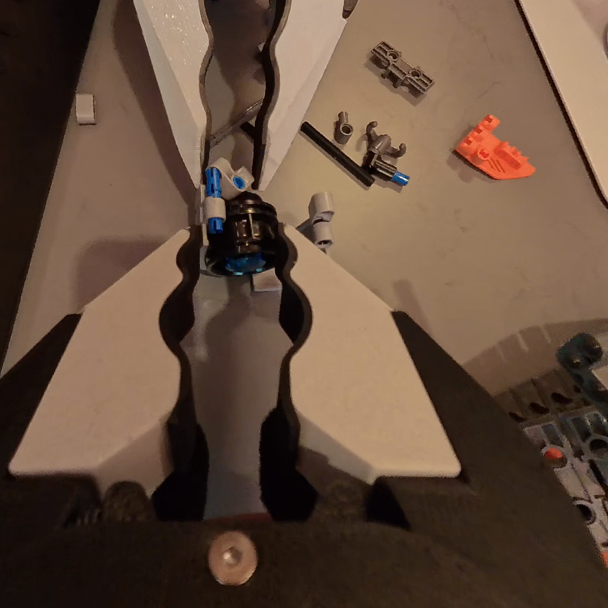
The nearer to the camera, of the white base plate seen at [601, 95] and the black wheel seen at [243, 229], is the black wheel.
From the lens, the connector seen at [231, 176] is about fifteen centimetres away.
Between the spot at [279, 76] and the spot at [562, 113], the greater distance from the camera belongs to the spot at [562, 113].
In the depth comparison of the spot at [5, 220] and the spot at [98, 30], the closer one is the spot at [5, 220].
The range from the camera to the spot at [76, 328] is eight centimetres.
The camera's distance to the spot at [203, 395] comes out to seventeen centimetres.
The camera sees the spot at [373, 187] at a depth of twenty-one centimetres.
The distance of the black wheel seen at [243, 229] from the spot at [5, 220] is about ten centimetres.
